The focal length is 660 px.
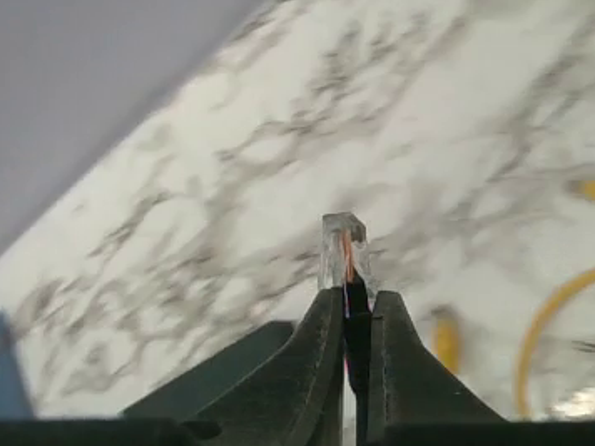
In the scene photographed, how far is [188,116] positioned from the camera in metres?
0.559

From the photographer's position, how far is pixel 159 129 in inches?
22.70

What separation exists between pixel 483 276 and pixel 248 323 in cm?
18.2

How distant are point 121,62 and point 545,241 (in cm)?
35.5

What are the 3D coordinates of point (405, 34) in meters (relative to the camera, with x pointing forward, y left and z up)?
(0.443, -0.074, 0.129)

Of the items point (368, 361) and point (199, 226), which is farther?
point (199, 226)

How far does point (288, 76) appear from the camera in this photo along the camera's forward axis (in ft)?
1.639

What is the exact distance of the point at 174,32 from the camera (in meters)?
0.528

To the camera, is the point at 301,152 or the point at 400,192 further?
the point at 301,152

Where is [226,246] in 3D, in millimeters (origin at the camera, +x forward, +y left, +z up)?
(507, 52, -18)

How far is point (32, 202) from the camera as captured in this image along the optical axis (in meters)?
0.643

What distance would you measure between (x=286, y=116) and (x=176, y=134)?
115mm

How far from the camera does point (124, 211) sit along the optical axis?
586 mm

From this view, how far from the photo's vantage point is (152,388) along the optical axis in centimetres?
52.8

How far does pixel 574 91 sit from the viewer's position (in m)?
0.365

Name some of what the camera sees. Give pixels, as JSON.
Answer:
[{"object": "clear plug", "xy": [343, 249]}]

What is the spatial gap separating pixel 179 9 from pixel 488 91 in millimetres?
248

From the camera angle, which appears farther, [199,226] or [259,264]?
[199,226]
